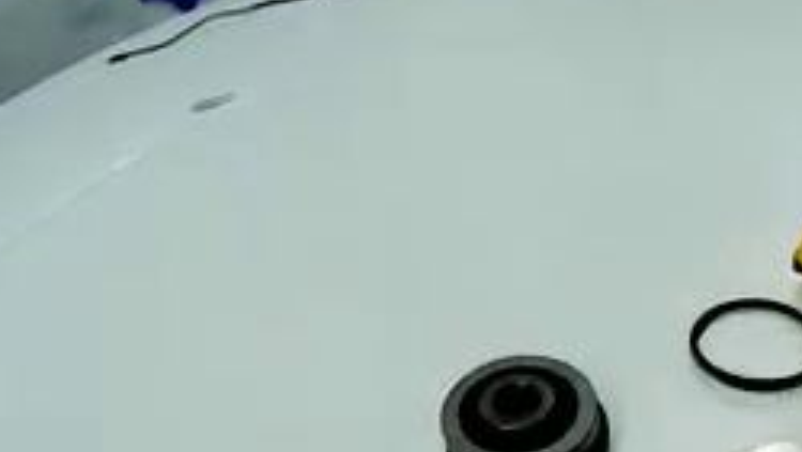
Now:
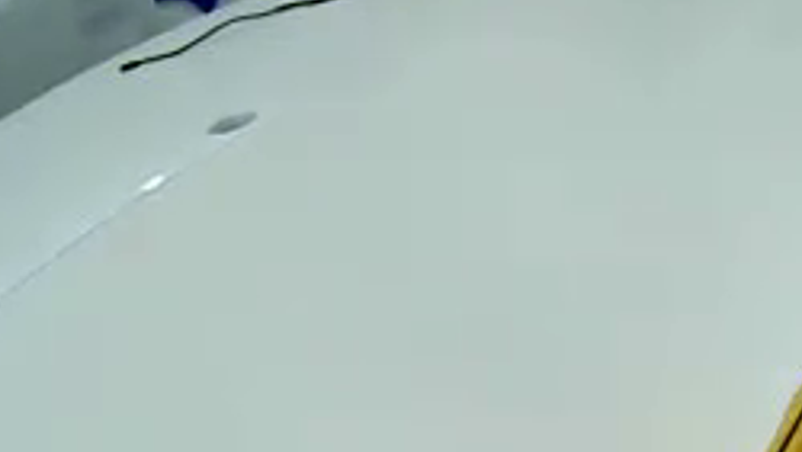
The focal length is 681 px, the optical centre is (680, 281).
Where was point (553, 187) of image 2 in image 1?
[478, 143]
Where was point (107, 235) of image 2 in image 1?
[103, 193]
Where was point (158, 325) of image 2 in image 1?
[148, 254]
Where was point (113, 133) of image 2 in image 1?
[105, 114]
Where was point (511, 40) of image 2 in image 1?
[462, 29]
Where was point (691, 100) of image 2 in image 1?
[609, 75]
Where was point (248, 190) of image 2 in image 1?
[226, 154]
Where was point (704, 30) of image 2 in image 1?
[636, 18]
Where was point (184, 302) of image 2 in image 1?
[170, 237]
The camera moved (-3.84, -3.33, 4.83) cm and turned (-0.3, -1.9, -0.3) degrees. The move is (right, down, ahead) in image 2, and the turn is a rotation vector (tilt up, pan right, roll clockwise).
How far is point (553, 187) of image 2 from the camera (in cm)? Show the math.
Match in image 1: (478, 143)
Lens distortion: too large to triangulate
Depth ≈ 30.1 cm
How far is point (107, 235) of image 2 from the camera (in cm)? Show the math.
Match in image 1: (103, 193)
Lens distortion: too large to triangulate
Depth ≈ 27.6 cm
